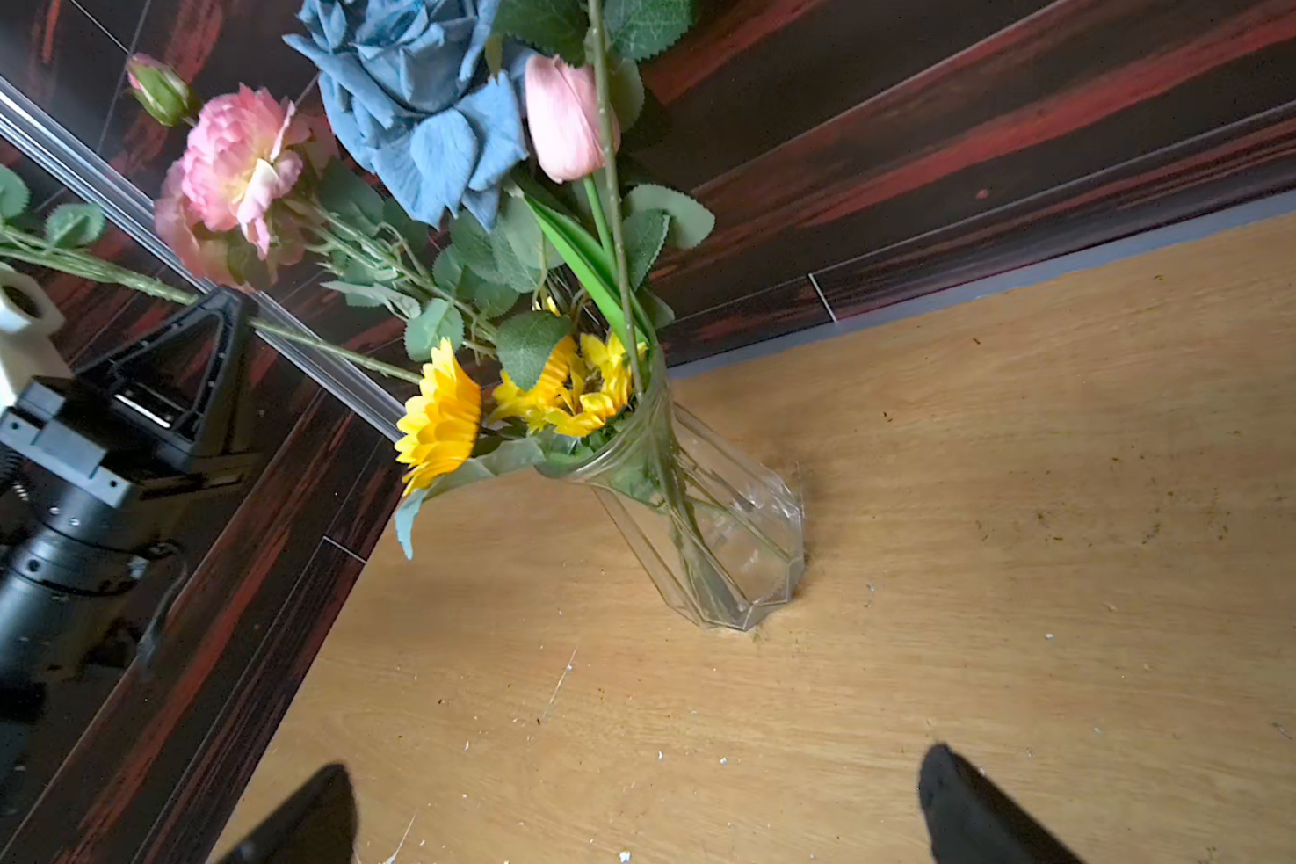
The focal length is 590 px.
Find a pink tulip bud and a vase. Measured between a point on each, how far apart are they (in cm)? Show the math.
Pink tulip bud: at (560, 87), depth ≈ 23.3 cm
Vase: at (706, 511), depth ≈ 36.3 cm
Difference across the image ≈ 18.4 cm
Depth difference = 36.3 - 23.3 = 13.0 cm
Distance = sqrt(difference across the image^2 + depth difference^2) = sqrt(18.4^2 + 13.0^2) = 22.5 cm
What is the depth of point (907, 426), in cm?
41.6
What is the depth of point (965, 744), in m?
0.292
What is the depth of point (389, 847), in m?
0.492
